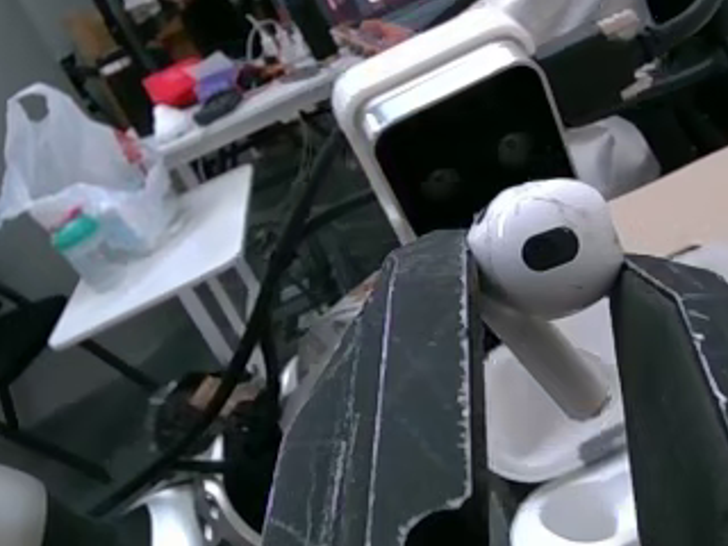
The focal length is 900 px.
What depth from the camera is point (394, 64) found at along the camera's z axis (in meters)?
0.200

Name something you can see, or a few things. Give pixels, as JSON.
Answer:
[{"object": "case", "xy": [578, 522]}]

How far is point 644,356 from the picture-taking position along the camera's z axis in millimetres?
84

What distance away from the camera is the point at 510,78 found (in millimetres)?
192

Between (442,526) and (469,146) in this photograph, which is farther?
(469,146)

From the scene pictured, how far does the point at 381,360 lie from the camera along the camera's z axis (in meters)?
0.071

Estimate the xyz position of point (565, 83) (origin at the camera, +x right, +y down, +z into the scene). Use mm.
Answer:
(48, -45, 207)

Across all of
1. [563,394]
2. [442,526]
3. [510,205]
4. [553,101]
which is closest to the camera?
[442,526]

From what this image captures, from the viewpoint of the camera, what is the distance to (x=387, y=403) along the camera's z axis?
6.7cm

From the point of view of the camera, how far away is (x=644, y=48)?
0.209 meters

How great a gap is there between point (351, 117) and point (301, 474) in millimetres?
145

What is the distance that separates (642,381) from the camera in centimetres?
8.5

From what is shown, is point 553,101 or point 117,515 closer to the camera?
point 553,101

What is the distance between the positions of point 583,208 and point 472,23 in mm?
115

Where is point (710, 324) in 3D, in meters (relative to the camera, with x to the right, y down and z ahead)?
(0.029, 0.004, 0.072)

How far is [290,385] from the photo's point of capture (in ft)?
1.059

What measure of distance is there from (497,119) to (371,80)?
0.029m
